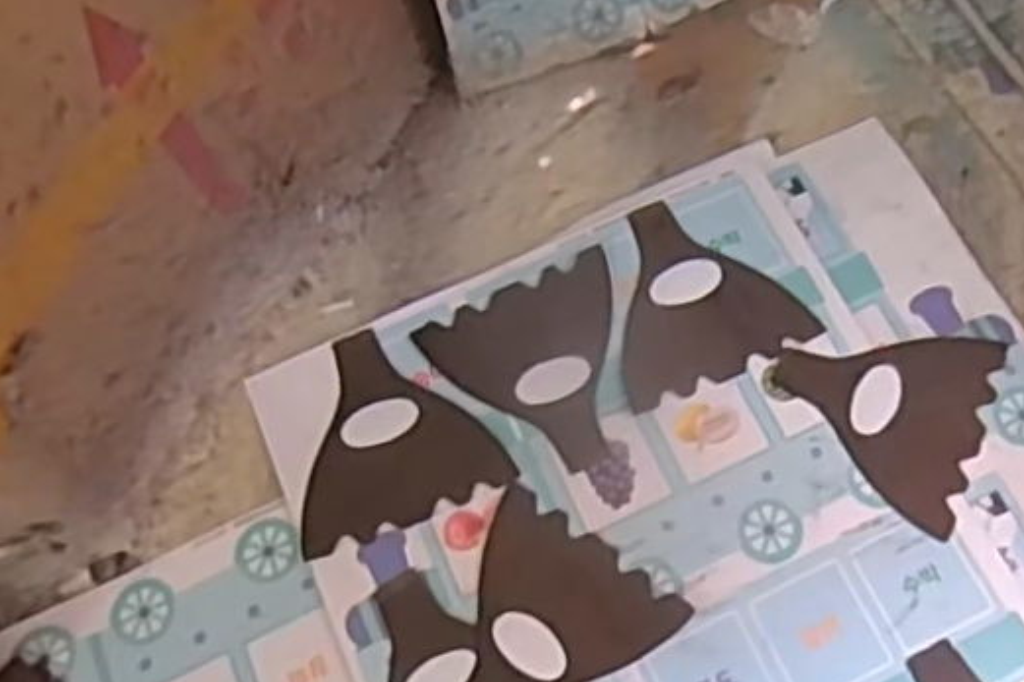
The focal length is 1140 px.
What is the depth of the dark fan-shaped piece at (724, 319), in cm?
75.8
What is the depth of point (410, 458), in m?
0.726
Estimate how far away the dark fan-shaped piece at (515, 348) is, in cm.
73.7
